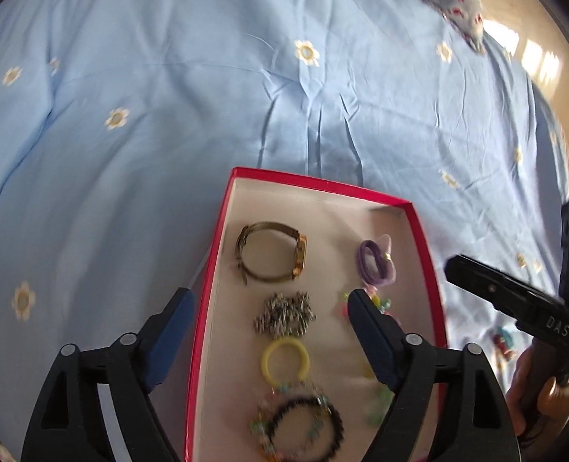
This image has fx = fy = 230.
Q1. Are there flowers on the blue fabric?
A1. Yes, small pale ones.

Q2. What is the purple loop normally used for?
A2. Tying back hair.

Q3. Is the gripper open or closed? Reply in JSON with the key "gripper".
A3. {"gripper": "open"}

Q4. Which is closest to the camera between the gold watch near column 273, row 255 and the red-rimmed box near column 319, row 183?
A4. The gold watch

